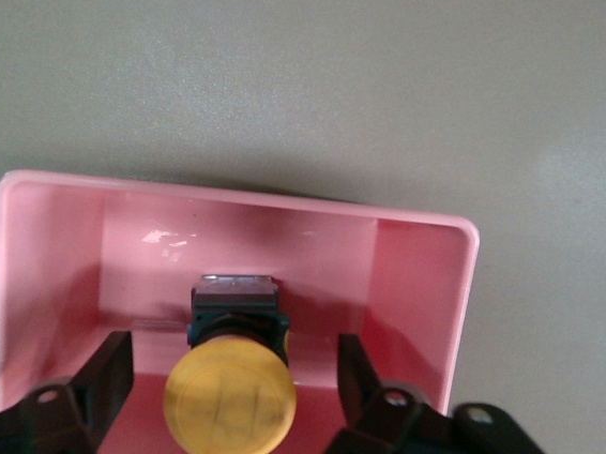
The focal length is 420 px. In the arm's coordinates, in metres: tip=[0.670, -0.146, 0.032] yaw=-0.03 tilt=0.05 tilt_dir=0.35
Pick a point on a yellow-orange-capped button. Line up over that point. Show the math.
Yellow-orange-capped button: pixel (230, 397)
Spot straight below the gripper: (238, 349)
Offset right in the picture ≈ -0.002 m
Offset up in the picture ≈ 0.007 m, ignoring height (the point only appears below the landing spot because of the viewpoint)
Picture right, in the arm's axes = (cos(yaw), sin(yaw)) = (cos(-0.03), sin(-0.03)) = (1.000, -0.030)
Picture up, in the arm's axes = (-sin(yaw), cos(yaw)) = (0.030, 1.000)
Move = offset right * picture right + offset up * picture up = -0.002 * (1.000, -0.030) + 0.007 * (0.030, 1.000) = (-0.002, 0.007) m
New position = tip + move = (0.670, -0.146) + (-0.002, 0.007) = (0.668, -0.139) m
Distance to move = sqrt((-0.002)^2 + 0.007^2) = 0.007 m
Lined up before the move (within 0.02 m)? 0.007 < 0.02, so yes
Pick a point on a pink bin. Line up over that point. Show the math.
Pink bin: pixel (404, 262)
Spot straight below the gripper: (238, 349)
Offset right in the picture ≈ 0.068 m
Offset up in the picture ≈ 0.032 m
Picture right, in the arm's axes = (cos(yaw), sin(yaw)) = (cos(-0.03), sin(-0.03)) = (1.000, -0.030)
Picture up, in the arm's axes = (-sin(yaw), cos(yaw)) = (0.030, 1.000)
Move = offset right * picture right + offset up * picture up = 0.068 * (1.000, -0.030) + 0.032 * (0.030, 1.000) = (0.069, 0.030) m
New position = tip + move = (0.670, -0.146) + (0.069, 0.030) = (0.739, -0.116) m
Distance to move = sqrt(0.069^2 + 0.030^2) = 0.075 m
Lined up before the move (within 0.02 m)? 0.075 >= 0.02, so no
